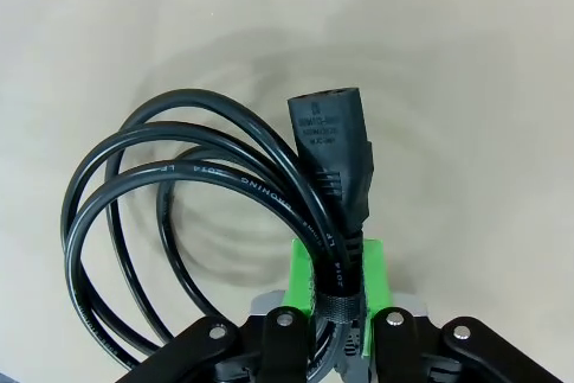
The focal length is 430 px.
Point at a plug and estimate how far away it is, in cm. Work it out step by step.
Pixel: (333, 140)
Edge pixels: (316, 182), (373, 170)
Size in the image = √((373 - 316)² + (182 - 170)²) = 58 px
Actual size ≈ 1.8 cm
Depth = focal length × actual size / size in the image = 430 × 1.8 / 58 = 13.3 cm
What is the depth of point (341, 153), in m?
0.126
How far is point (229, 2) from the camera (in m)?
0.170
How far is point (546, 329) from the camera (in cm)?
22.4
